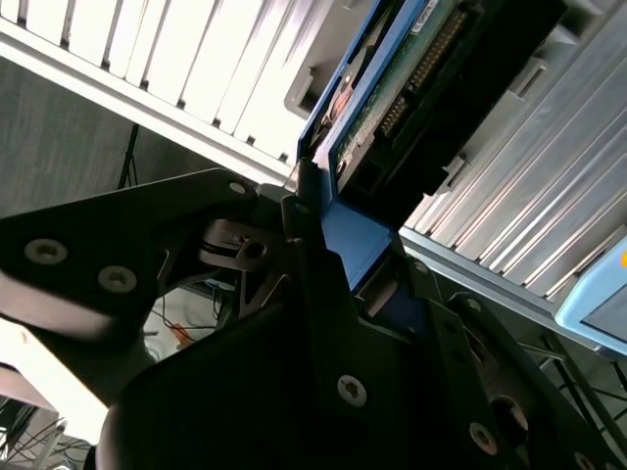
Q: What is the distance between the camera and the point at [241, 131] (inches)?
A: The camera is 16.1 inches from the point at [241, 131].
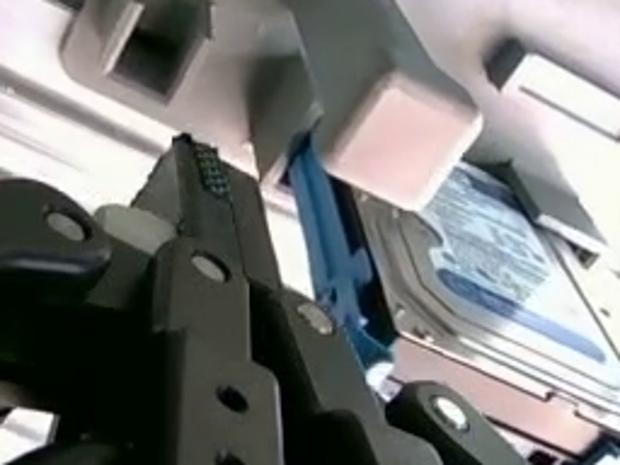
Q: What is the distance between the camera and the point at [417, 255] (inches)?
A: The camera is 10.8 inches from the point at [417, 255].
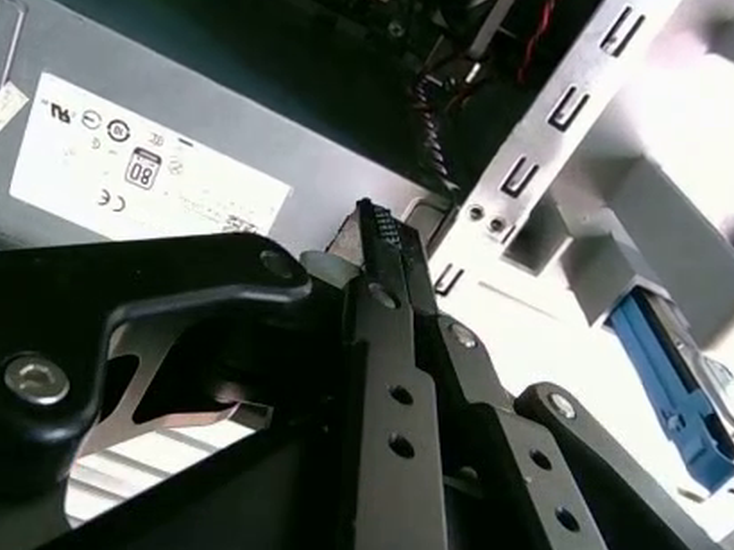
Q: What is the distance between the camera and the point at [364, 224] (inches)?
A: The camera is 5.9 inches from the point at [364, 224].
